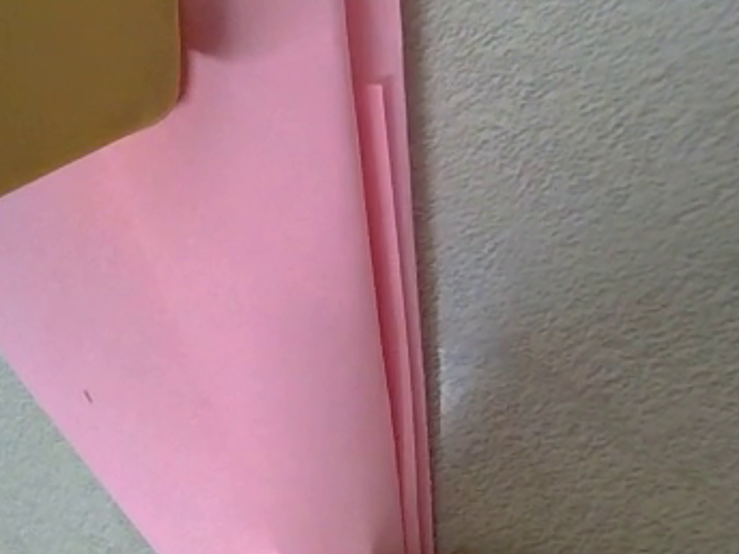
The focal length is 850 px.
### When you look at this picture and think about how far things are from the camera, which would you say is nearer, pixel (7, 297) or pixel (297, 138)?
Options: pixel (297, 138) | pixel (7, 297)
pixel (297, 138)

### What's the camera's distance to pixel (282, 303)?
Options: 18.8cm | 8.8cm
8.8cm

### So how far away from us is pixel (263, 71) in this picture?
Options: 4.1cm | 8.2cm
8.2cm

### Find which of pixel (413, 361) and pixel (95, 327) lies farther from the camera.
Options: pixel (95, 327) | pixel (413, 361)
pixel (95, 327)

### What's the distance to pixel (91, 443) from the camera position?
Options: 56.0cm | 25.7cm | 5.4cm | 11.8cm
11.8cm

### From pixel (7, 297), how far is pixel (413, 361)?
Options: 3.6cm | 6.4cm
6.4cm

